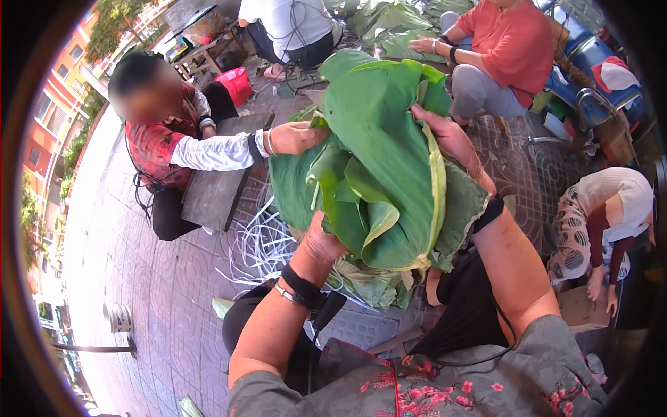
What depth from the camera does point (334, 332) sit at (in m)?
0.762

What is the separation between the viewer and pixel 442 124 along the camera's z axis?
0.222 meters

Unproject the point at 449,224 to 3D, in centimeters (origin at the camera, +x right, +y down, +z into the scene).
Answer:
(11.2, 1.5, 20.8)

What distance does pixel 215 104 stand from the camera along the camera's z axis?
0.707m

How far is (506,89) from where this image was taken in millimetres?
537

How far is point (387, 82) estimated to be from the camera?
213 mm

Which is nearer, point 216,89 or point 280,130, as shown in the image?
point 280,130

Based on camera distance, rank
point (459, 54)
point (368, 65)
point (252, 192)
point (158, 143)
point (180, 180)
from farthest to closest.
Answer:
point (252, 192) → point (180, 180) → point (459, 54) → point (158, 143) → point (368, 65)

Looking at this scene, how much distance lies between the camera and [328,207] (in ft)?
0.891

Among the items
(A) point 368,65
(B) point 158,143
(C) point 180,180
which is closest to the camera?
(A) point 368,65

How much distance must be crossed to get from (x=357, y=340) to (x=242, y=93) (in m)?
1.578

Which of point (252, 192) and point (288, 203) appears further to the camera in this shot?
point (252, 192)

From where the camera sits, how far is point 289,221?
48.8 cm

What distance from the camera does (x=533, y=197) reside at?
0.781 m

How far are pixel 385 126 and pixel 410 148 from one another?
0.037 metres

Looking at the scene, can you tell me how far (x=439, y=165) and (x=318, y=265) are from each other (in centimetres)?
21.2

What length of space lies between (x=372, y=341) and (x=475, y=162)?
2.510 feet

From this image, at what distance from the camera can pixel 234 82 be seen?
3.540ft

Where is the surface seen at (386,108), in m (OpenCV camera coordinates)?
(0.047, -0.114, 0.218)

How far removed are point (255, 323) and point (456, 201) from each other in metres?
0.312

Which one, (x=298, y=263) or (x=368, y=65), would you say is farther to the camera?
(x=298, y=263)

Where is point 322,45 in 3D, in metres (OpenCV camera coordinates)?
(-0.120, -0.901, 0.903)

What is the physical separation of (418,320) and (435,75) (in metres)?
0.802
